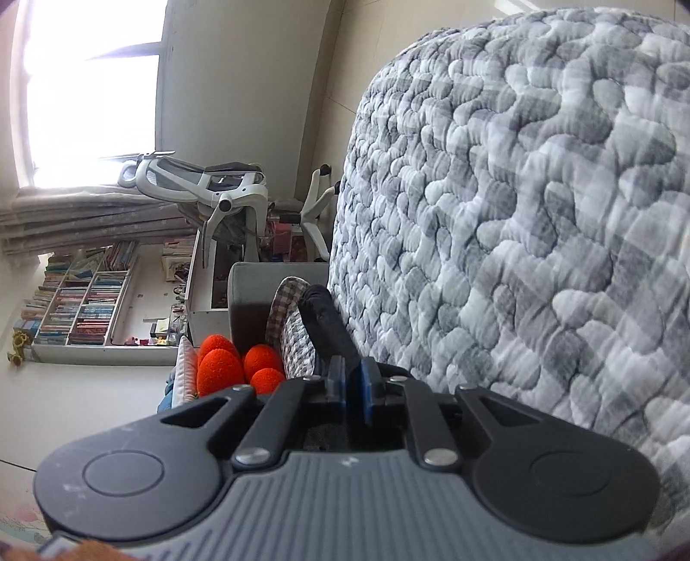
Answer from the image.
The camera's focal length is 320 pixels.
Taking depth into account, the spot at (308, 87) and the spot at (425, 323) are 2097 mm apart.
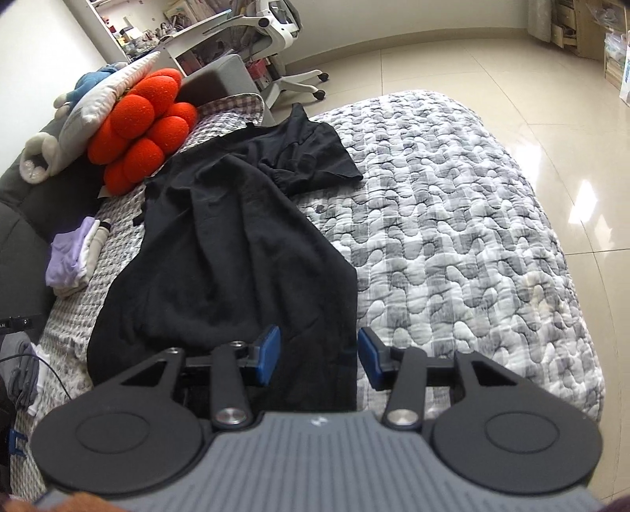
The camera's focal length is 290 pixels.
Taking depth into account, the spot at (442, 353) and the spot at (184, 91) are 994 mm apart.
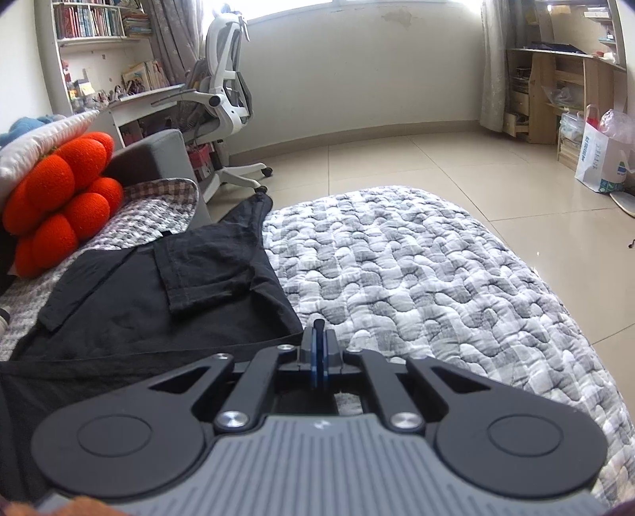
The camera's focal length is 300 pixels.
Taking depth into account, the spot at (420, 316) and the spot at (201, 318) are 171 mm apart.
